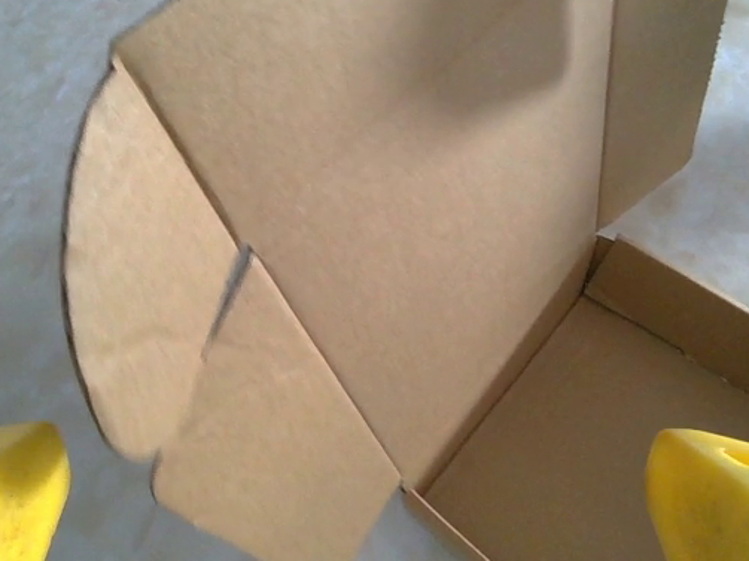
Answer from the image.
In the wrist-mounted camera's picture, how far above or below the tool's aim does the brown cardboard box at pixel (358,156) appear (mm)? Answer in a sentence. The up/down offset of the brown cardboard box from the tool axis, in the tool frame, is 34 mm up.
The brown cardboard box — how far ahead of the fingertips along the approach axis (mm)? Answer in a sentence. Looking down the gripper's axis, the fingertips are behind the brown cardboard box by 52 mm.
